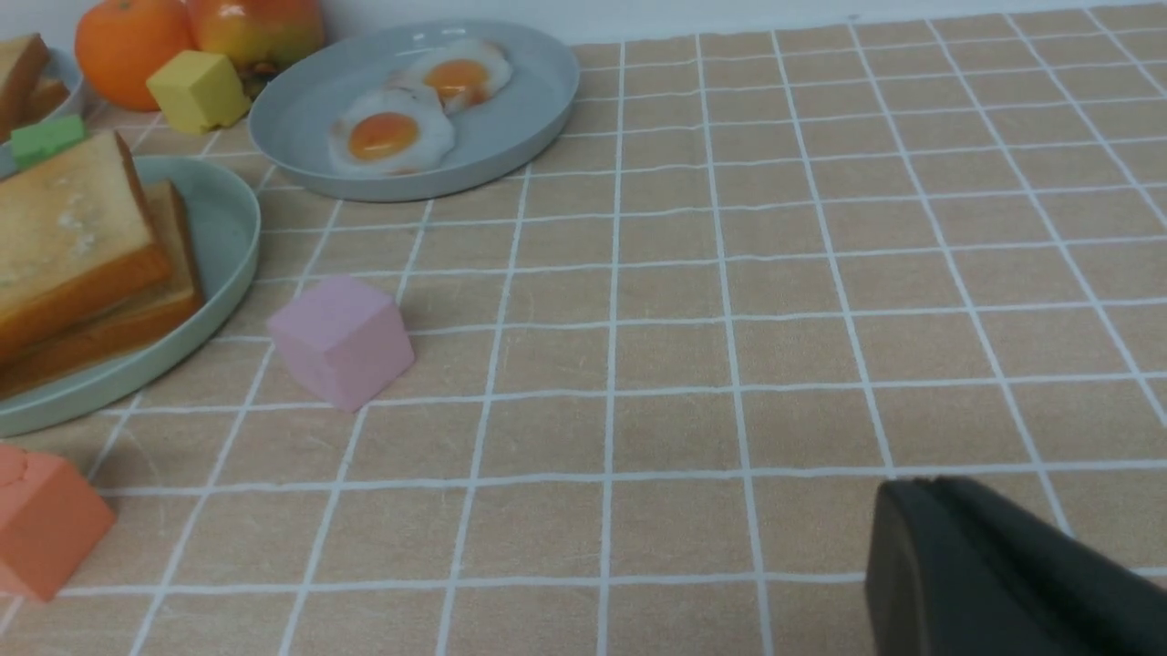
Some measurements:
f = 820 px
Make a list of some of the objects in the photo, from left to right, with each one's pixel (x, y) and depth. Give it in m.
- toasted bread slice: [23, 59]; 0.501 m
- green cube: [32, 145]; 0.430 m
- toasted bread slice: [48, 94]; 0.508 m
- orange cube: [51, 518]; 0.268 m
- gray plate: [61, 66]; 0.540 m
- toasted bread slice: [78, 238]; 0.338 m
- orange fruit: [118, 45]; 0.490 m
- toasted bread slice: [141, 321]; 0.346 m
- yellow cube: [195, 92]; 0.471 m
- gray plate: [223, 211]; 0.416 m
- gray plate: [289, 122]; 0.475 m
- pink cube: [344, 340]; 0.302 m
- fried egg: [399, 128]; 0.452 m
- fried egg: [466, 73]; 0.494 m

